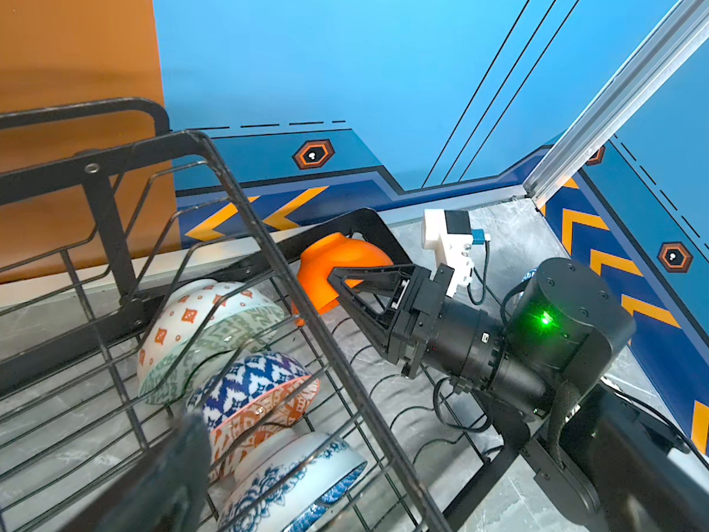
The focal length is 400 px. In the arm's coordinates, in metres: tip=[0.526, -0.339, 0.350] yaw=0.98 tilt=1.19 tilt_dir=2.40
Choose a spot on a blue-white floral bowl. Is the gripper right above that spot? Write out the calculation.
Blue-white floral bowl: pixel (271, 514)
Going straight down, the gripper lands at: (277, 520)
Gap right in the picture ~ -0.004 m
Gap up in the picture ~ 0.004 m
Picture right, in the arm's axes = (cos(yaw), sin(yaw)) = (cos(0.98), sin(0.98)) = (0.557, 0.830)
Picture up, in the arm's axes = (-sin(yaw), cos(yaw)) = (-0.830, 0.557)
Move = gap right * picture right + gap up * picture up = -0.004 * (0.557, 0.830) + 0.004 * (-0.830, 0.557) = (-0.006, -0.001) m
Goal = tip + move = (0.526, -0.339) + (-0.006, -0.001) = (0.520, -0.340) m
Length of the move = sqrt((-0.006)**2 + (-0.001)**2) = 0.006 m
Lined up (within 0.02 m)? 0.006 < 0.02, so yes
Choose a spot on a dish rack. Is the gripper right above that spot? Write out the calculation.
Dish rack: pixel (20, 465)
Going straight down, the gripper lands at: (277, 520)
Gap right in the picture ~ -0.178 m
Gap up in the picture ~ 0.035 m
Picture right, in the arm's axes = (cos(yaw), sin(yaw)) = (cos(0.98), sin(0.98)) = (0.557, 0.830)
Picture up, in the arm's axes = (-sin(yaw), cos(yaw)) = (-0.830, 0.557)
Move = gap right * picture right + gap up * picture up = -0.178 * (0.557, 0.830) + 0.035 * (-0.830, 0.557) = (-0.128, -0.128) m
Goal = tip + move = (0.526, -0.339) + (-0.128, -0.128) = (0.398, -0.467) m
Length of the move = sqrt((-0.128)**2 + (-0.128)**2) = 0.181 m
Lined up (within 0.02 m)? 0.181 >= 0.02, so no
